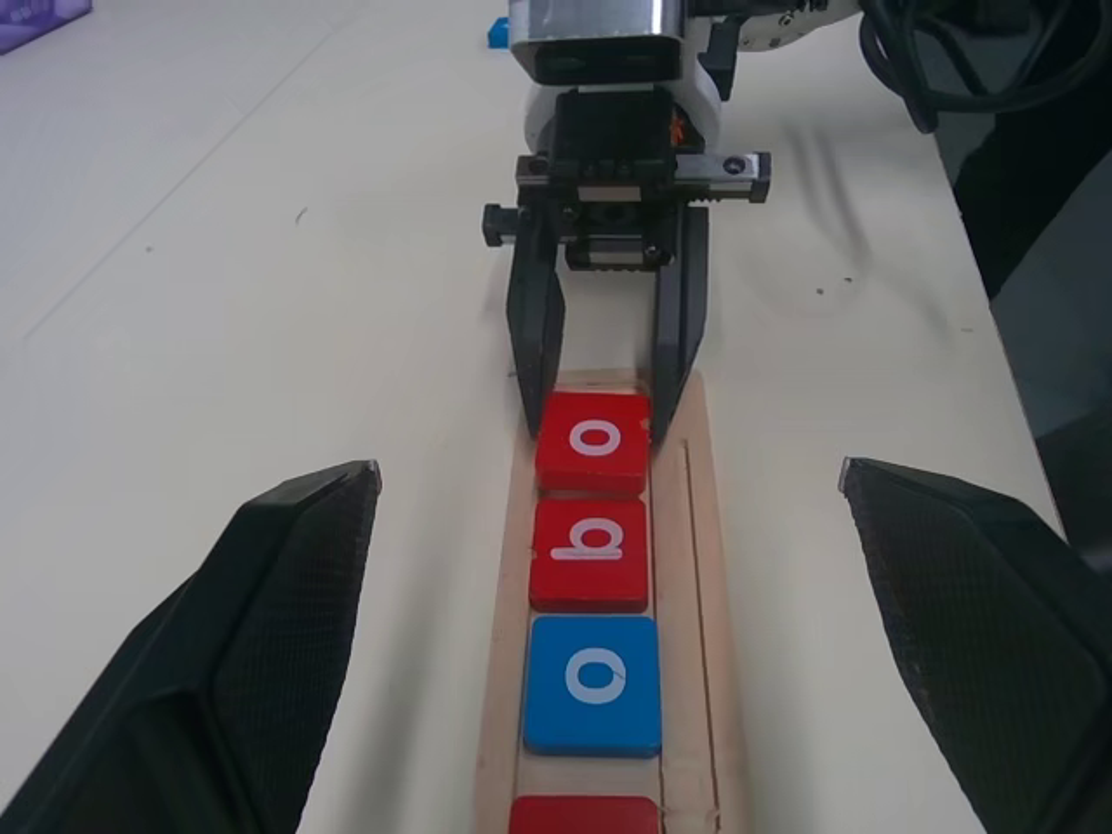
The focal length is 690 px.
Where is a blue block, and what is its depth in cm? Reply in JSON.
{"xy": [593, 687], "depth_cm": 15.5}
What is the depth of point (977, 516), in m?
0.07
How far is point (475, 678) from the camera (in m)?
0.17
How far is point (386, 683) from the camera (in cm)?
17.8
